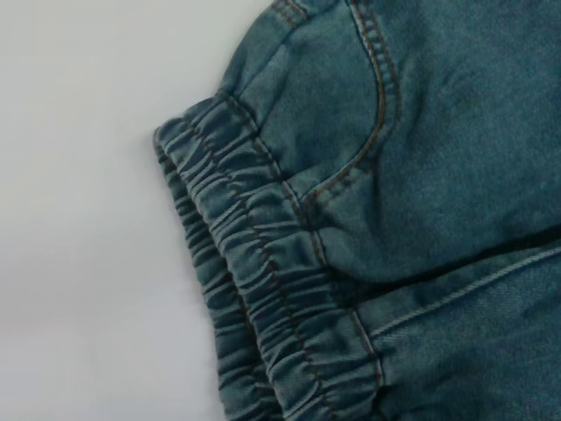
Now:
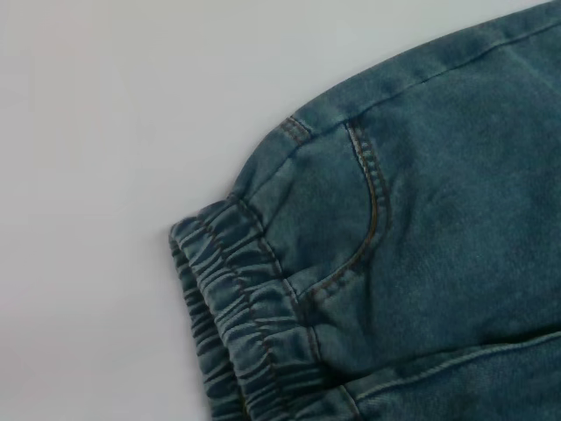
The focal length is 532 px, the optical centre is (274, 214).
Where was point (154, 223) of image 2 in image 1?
[137, 127]
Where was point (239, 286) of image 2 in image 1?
[234, 191]
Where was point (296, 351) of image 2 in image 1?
[300, 256]
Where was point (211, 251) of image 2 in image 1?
[201, 155]
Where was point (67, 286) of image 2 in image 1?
[48, 201]
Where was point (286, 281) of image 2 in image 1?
[285, 183]
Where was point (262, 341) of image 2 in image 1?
[262, 249]
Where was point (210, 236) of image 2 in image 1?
[199, 138]
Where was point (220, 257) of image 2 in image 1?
[211, 161]
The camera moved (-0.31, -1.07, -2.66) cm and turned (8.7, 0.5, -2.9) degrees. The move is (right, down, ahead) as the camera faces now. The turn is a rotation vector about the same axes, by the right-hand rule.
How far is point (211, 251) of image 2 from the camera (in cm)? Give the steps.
Same point in image 1: (201, 155)
Lens distortion: small
With the camera's turn undone = (201, 155) rotated by (-8.7, -0.5, 2.9) degrees = (198, 232)
Parallax in y = 232 - 251 = -19 px
Pixels from centre = 232 - 214 = 18 px
Depth = (focal length · move down - pixels from centre · move ahead) / parallax = (532 · (-1.07) - 18 · (-2.66)) / (-19) = (-569.24 - (-47.88)) / (-19) = -521.36 / (-19) = 27.4 cm
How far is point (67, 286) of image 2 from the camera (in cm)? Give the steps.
Same point in image 1: (48, 201)
Lens distortion: small
With the camera's turn undone = (48, 201) rotated by (-8.7, -0.5, 2.9) degrees = (40, 271)
Parallax in x = 40 - 67 = -27 px
Pixels from centre = 40 - 274 = -234 px
Depth = (focal length · move right - pixels from centre · move ahead) / parallax = (532 · (-0.31) - (-234) · (-2.66)) / (-27) = (-164.92 - 622.44) / (-27) = -787.36 / (-27) = 29.2 cm
